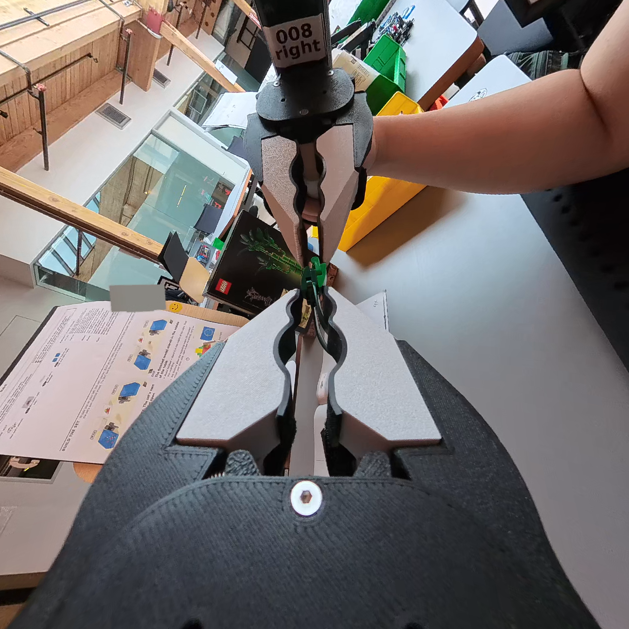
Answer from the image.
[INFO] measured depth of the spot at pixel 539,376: 268 mm
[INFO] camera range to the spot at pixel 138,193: 4673 mm
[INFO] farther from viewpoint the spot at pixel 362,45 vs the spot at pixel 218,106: The spot at pixel 218,106
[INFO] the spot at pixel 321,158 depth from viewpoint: 175 mm
